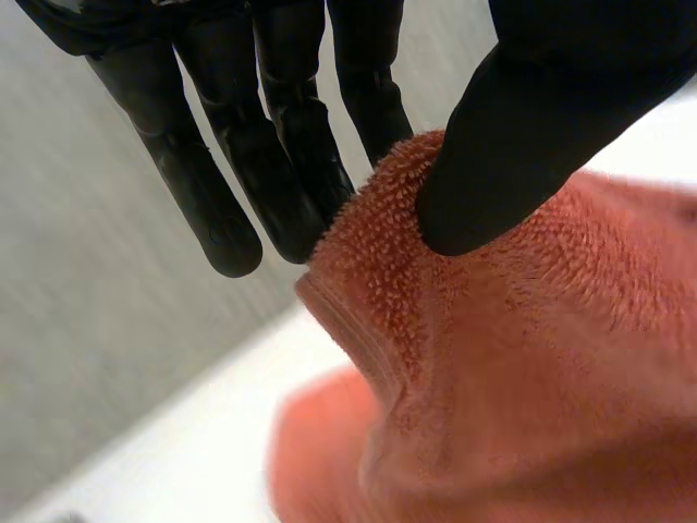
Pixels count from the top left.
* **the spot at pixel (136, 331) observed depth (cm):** 58.3
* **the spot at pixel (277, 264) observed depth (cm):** 67.5
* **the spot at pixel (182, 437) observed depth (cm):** 56.4
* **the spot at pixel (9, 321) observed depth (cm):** 51.8
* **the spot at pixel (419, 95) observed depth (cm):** 79.4
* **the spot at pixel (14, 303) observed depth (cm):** 52.1
